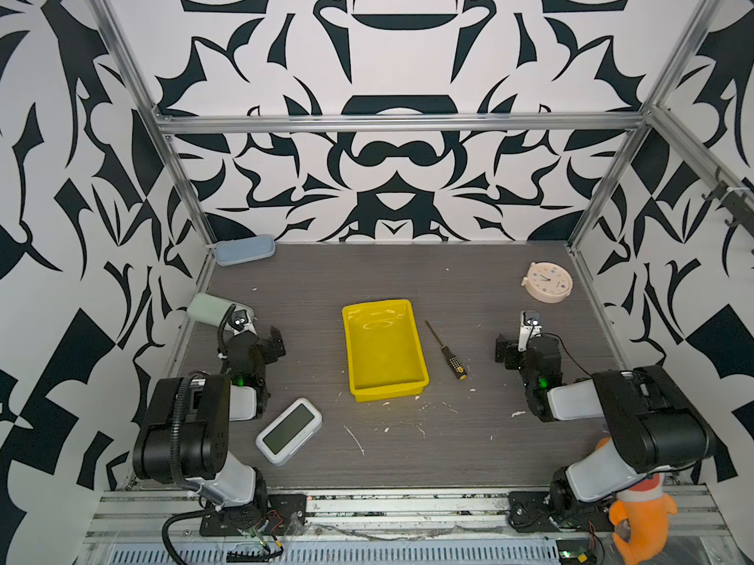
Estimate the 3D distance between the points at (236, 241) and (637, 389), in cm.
108.5
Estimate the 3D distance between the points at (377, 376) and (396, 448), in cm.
17.4
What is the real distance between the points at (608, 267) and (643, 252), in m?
0.14
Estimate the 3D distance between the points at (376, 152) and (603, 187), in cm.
65.6
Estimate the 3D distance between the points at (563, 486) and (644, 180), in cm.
78.3
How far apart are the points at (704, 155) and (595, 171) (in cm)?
31.3
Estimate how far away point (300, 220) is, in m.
1.22
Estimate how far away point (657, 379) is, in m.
0.52
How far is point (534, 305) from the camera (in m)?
1.09
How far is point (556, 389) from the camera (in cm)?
69.2
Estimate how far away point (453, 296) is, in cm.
110.8
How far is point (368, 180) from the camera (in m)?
1.11
